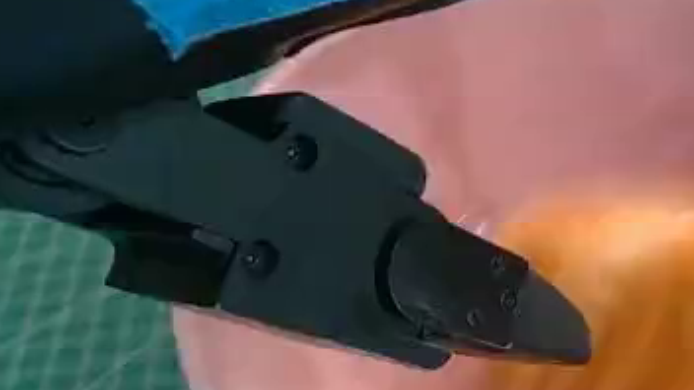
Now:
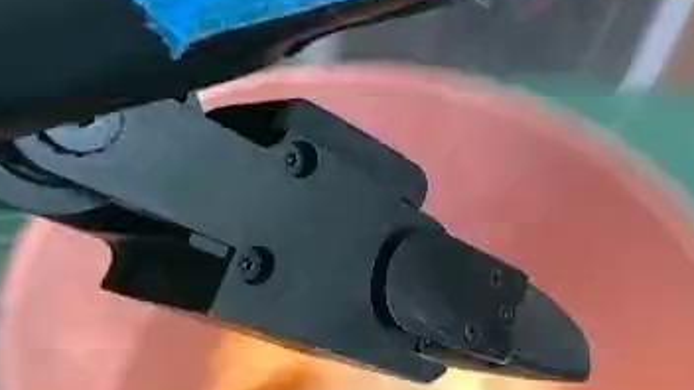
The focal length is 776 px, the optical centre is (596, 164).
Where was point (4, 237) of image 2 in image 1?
hidden
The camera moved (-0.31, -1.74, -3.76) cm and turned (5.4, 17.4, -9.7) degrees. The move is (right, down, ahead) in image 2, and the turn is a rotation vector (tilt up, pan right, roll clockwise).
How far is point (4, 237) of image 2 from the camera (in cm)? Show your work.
Match in image 1: hidden, so can't triangulate
Depth by eye ≈ 27.8 cm
